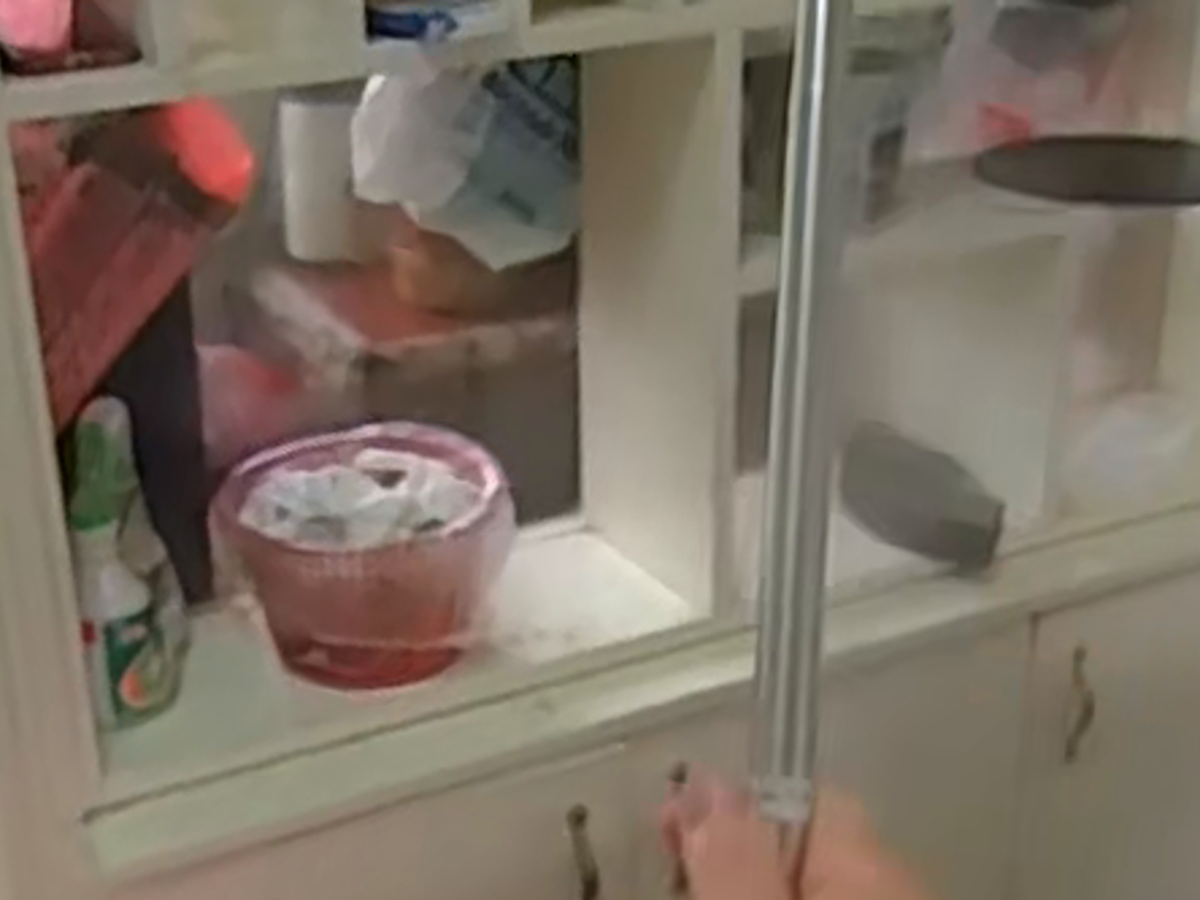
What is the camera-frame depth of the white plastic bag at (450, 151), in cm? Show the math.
Opposite edges: (351, 164), (580, 164)
Real size parallel to the image plane ≈ 19.2 cm
Size in the image = 580 − 351 = 229 px
Focal length ≈ 1810 px
Depth = focal length × real size ÷ size in the image = 1810 × 19.2 ÷ 229 = 151.8 cm
